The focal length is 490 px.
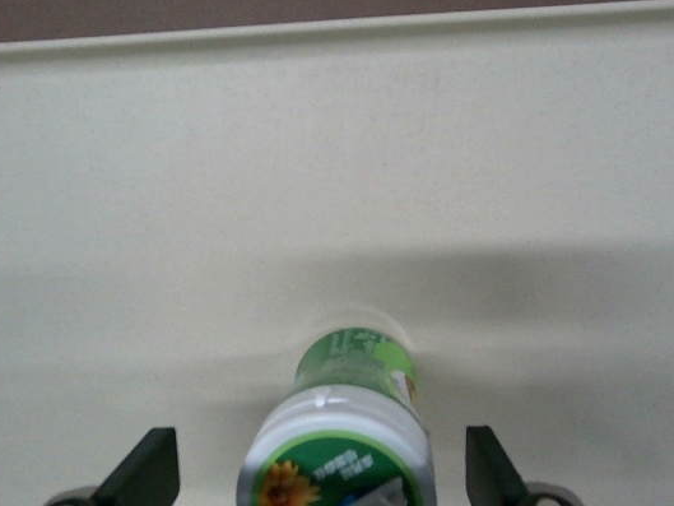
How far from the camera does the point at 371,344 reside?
7.56 inches

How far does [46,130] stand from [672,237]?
26.1cm

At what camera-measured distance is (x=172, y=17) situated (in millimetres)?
200

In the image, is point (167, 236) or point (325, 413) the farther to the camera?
point (167, 236)

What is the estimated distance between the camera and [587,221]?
0.193m

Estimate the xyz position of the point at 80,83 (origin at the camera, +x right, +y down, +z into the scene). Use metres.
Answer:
(-0.105, -0.070, 0.206)

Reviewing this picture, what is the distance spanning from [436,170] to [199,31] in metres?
0.109

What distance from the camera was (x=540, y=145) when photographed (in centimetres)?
19.1

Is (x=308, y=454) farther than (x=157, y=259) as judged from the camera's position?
No

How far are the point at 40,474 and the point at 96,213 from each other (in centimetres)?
12.9

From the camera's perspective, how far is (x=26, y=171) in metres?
0.213

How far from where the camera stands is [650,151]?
7.35 inches

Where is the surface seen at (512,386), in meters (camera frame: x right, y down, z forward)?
(0.075, 0.057, 0.205)

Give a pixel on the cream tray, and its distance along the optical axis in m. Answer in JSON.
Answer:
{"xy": [322, 147], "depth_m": 0.200}

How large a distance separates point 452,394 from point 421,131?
11.1cm

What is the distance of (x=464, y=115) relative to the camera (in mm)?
192

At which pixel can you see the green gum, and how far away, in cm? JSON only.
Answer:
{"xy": [338, 486], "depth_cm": 12.7}

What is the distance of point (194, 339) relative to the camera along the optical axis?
21.6 cm
